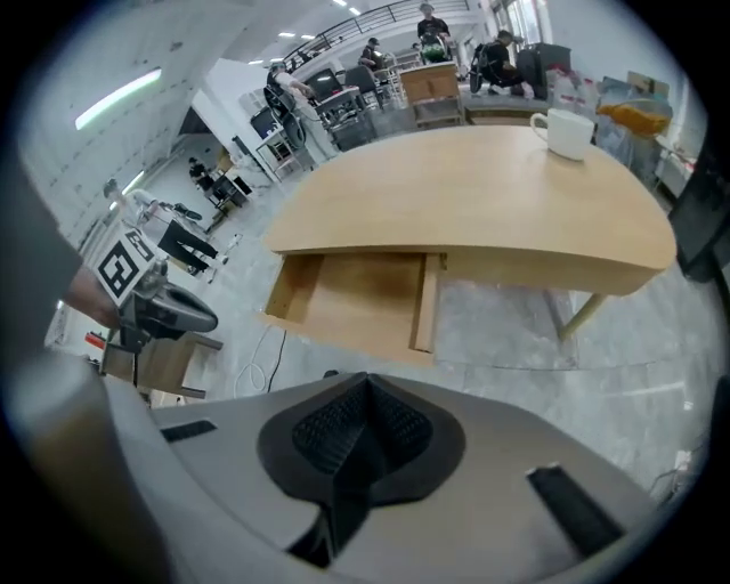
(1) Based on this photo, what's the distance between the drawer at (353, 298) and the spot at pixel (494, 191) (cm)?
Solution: 31.5
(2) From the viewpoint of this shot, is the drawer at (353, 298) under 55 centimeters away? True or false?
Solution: true
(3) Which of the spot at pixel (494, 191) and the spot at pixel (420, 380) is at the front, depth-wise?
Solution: spot at pixel (494, 191)
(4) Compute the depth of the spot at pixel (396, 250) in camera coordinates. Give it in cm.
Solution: 23.7
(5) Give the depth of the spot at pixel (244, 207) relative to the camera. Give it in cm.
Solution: 318.0
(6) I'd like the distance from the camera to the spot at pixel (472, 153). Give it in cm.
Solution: 27.6
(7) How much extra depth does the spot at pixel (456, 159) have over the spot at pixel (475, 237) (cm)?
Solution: 10.0
